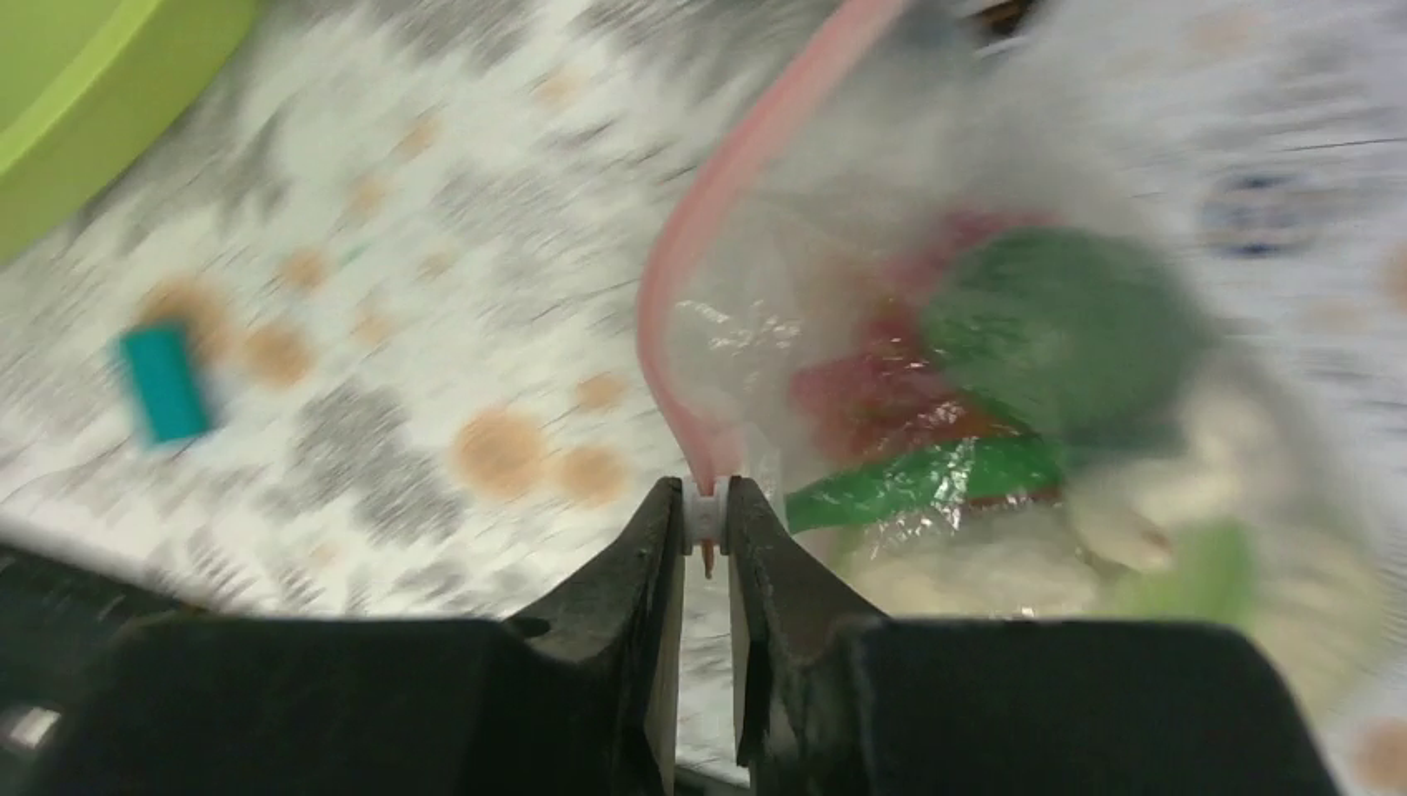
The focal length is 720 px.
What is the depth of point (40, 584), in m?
0.318
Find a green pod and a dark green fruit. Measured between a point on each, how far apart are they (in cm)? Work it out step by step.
Green pod: at (920, 473), depth ≈ 31.4 cm
Dark green fruit: at (1054, 324), depth ≈ 32.0 cm
Difference across the image ≈ 9.1 cm
Depth difference = 32.0 - 31.4 = 0.6 cm
Distance = √(difference across the image² + depth difference²) = √(9.1² + 0.6²) = 9.1 cm
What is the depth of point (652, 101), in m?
0.313
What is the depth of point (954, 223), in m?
0.324
